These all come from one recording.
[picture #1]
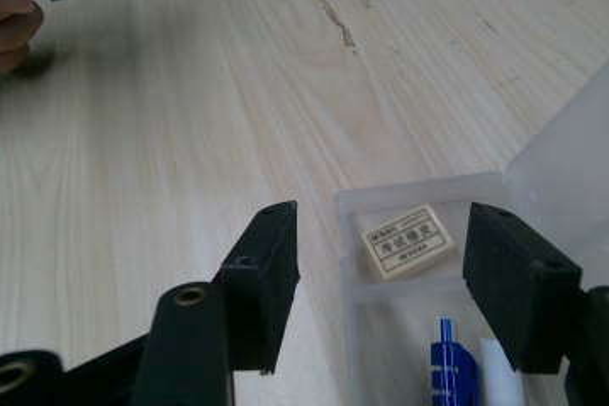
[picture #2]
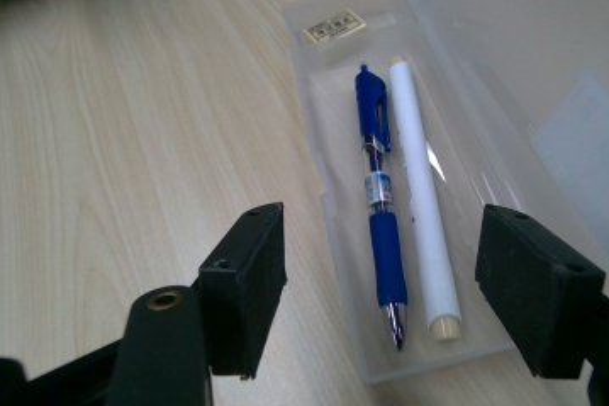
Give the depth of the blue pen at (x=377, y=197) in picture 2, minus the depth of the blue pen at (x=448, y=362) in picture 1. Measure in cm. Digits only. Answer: 3
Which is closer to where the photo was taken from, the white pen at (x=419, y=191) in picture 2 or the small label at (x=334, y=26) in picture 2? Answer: white pen
